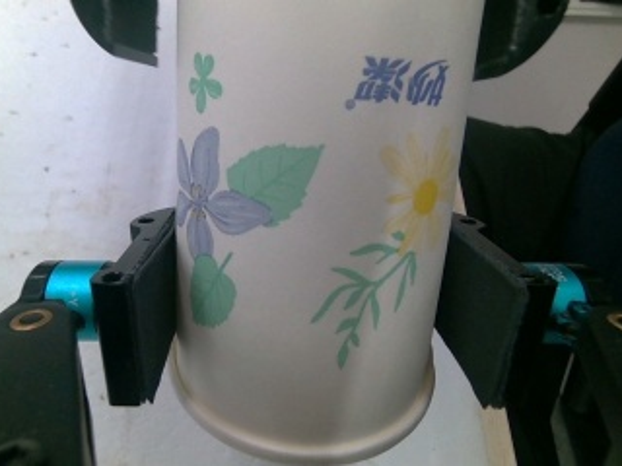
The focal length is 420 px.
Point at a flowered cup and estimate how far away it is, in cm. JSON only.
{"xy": [325, 82], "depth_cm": 6.1}
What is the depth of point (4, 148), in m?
0.223
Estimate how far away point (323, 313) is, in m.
0.074
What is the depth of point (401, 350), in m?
0.081
